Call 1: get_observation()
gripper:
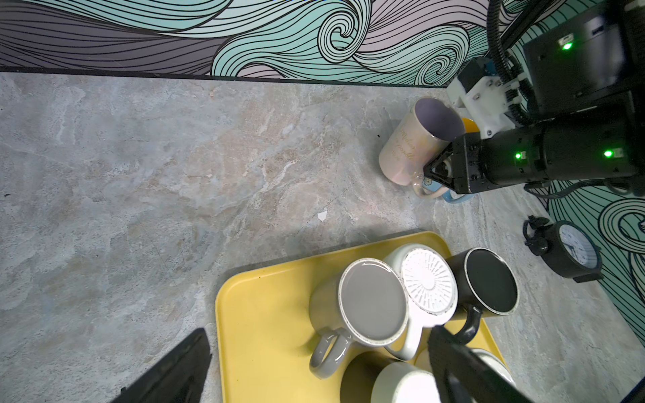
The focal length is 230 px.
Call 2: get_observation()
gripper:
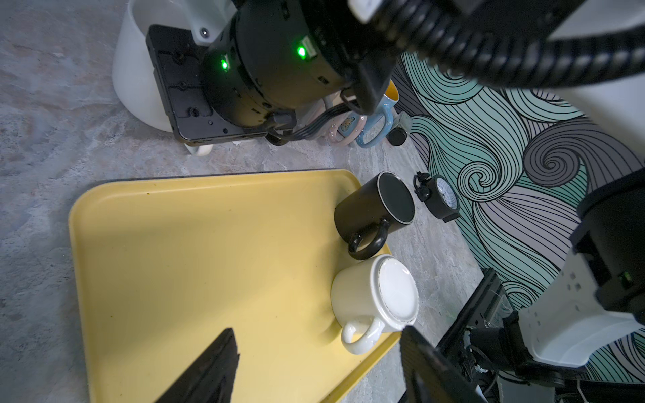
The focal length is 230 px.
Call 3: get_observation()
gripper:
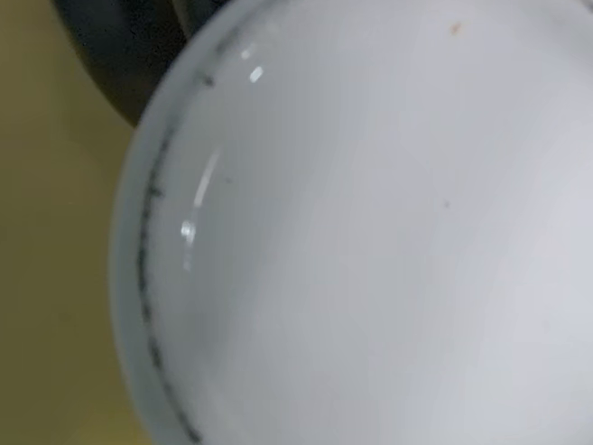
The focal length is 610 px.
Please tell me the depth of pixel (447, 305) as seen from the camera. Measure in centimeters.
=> 6.9 cm
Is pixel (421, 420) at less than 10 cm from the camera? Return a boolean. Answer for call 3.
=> True
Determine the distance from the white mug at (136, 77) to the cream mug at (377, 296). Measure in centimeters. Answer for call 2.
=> 31.2 cm
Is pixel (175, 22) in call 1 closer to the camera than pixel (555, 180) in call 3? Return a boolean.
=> False
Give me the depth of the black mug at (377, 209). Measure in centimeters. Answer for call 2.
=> 30.3 cm
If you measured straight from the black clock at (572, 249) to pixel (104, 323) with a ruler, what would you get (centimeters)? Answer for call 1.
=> 76.3 cm
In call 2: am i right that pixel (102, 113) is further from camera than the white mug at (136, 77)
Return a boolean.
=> True
